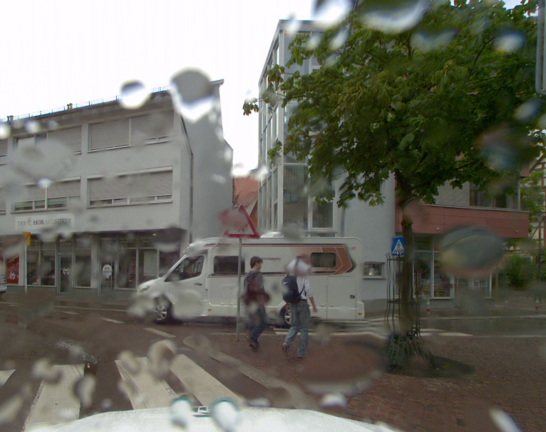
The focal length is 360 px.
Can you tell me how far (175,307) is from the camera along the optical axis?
10246mm

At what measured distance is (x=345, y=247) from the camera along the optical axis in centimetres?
1076

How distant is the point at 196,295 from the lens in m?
10.4

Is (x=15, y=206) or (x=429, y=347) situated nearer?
(x=429, y=347)

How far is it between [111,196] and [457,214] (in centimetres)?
1577

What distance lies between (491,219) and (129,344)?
695 inches

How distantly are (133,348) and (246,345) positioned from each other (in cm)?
228

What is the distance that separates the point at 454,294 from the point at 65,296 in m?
19.2

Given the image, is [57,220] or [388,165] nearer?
[388,165]

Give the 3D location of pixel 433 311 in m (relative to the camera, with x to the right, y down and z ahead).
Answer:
(6.31, 3.93, 15.76)

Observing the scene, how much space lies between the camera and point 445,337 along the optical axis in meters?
8.79

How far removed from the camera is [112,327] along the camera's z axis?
8644 mm

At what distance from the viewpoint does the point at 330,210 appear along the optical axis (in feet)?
59.4

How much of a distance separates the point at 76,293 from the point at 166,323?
32.0ft

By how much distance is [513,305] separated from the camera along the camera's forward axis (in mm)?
19840

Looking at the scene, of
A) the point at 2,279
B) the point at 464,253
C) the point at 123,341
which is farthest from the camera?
the point at 464,253

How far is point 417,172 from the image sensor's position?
7142 millimetres

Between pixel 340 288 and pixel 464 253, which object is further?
pixel 464 253

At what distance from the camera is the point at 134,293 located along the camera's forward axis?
16.2 meters

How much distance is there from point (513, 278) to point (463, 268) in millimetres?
21972

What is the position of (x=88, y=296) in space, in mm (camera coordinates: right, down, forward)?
(-9439, 3930, 16587)

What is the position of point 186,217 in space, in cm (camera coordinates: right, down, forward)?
(-405, 6, 1617)

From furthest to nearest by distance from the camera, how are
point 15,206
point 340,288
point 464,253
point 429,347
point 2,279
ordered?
1. point 464,253
2. point 15,206
3. point 2,279
4. point 340,288
5. point 429,347
